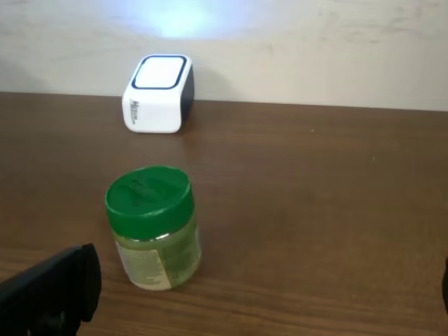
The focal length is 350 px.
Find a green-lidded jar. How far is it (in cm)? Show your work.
Position in the image: (149, 197)
Endpoints: (144, 167), (164, 289)
Size in pixels = √((164 - 144)² + (289 - 167)²) = 124 px
Real size ≈ 10.0 cm
Distance = focal length × real size / size in pixels = 350 × 10.0 / 124 = 28.2 cm
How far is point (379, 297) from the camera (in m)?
0.283
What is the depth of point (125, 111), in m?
0.529
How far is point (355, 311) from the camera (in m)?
0.272
